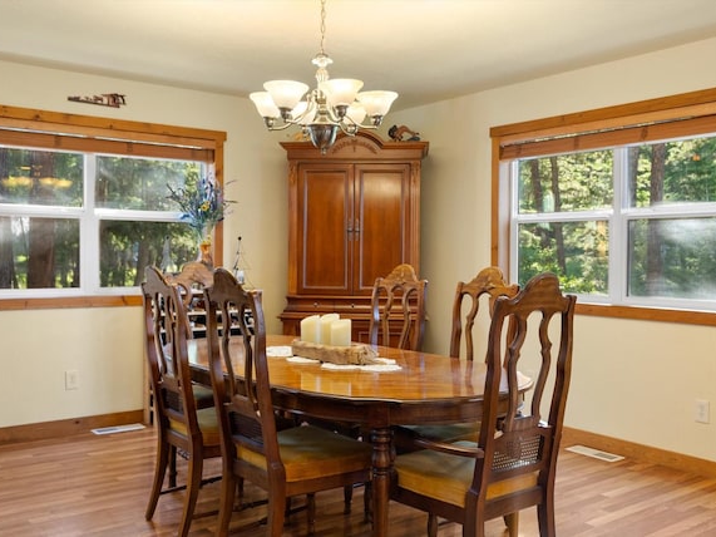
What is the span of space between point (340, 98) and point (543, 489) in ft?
5.62

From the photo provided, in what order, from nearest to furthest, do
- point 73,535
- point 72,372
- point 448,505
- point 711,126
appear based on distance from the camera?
1. point 448,505
2. point 73,535
3. point 711,126
4. point 72,372

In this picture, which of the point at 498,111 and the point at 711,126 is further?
the point at 498,111

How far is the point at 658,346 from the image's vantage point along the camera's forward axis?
4209mm

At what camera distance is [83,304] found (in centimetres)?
487

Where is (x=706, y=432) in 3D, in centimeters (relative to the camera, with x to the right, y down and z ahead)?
(193, 90, 398)

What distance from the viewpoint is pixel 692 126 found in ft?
13.3

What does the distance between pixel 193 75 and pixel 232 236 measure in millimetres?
1232

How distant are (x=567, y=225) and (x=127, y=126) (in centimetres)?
309

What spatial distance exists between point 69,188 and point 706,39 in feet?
13.3

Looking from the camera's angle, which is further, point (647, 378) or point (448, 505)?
point (647, 378)

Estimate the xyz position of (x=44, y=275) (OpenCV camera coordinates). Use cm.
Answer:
(-210, 5, 485)

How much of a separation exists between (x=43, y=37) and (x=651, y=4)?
125 inches

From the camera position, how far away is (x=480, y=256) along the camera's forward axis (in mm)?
5259

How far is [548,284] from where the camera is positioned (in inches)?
91.2

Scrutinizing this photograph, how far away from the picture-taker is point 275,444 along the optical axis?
2.46 meters

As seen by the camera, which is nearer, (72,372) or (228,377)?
(228,377)

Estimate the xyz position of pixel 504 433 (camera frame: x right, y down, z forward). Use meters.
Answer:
(0.47, 0.53, 2.30)

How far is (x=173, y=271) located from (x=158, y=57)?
5.26ft

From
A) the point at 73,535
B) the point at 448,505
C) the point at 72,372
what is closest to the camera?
the point at 448,505

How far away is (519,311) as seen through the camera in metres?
2.23

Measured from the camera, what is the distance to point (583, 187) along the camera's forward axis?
15.6 feet

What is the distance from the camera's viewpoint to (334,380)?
8.69ft
